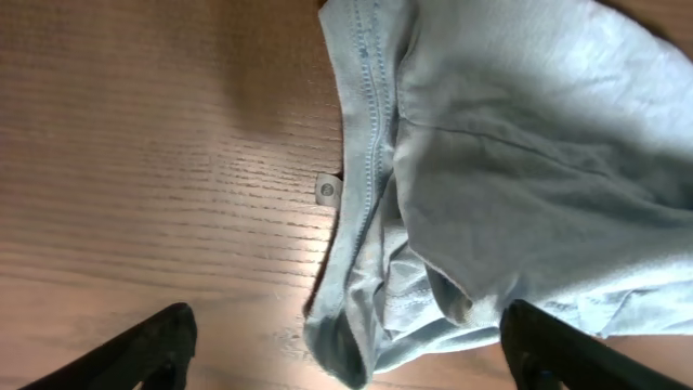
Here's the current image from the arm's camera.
left or right of the gripper, the garment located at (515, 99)?
Right

Measured only along the gripper's pointing direction, how far away from the fingertips is the garment in inches?
3.6 inches

Q: Based on the wrist camera image, which vertical direction must the end effector shift to point directly at the garment?
Up

Shift the hand to face the small pale tag: how much over and up or down in inches?
0.4 inches left, then 0.1 inches up

Along the gripper's forward direction, how far do the fingertips have left to the small pale tag in inches?
3.3 inches

